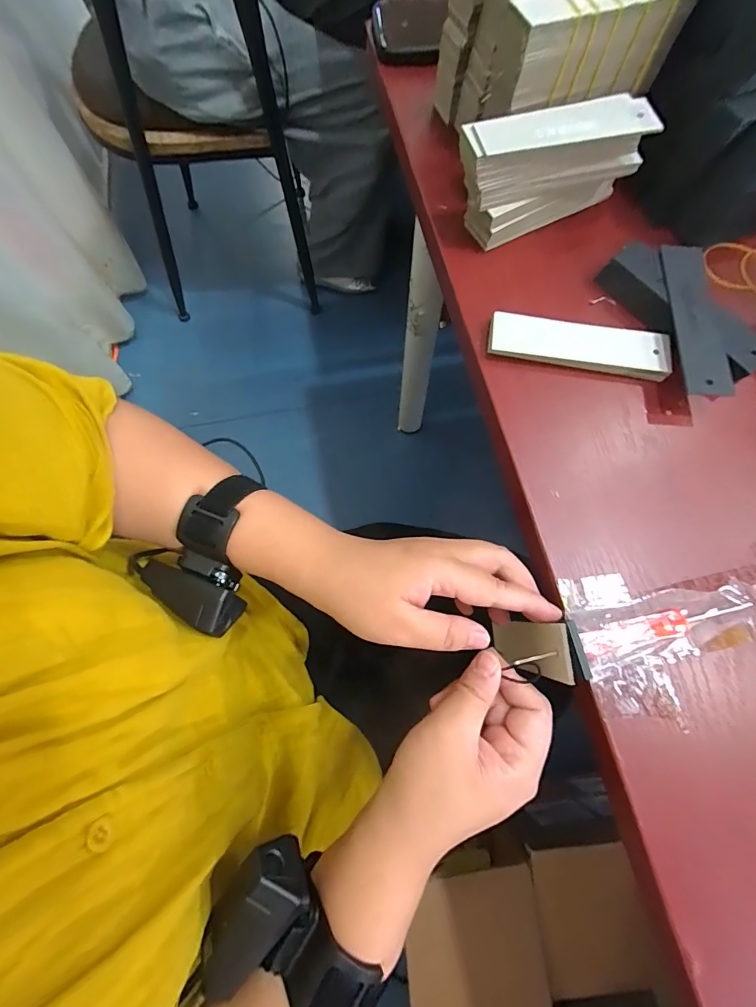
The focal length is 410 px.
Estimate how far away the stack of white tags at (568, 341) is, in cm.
29.8
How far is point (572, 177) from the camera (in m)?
0.29
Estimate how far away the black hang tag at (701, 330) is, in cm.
29.4
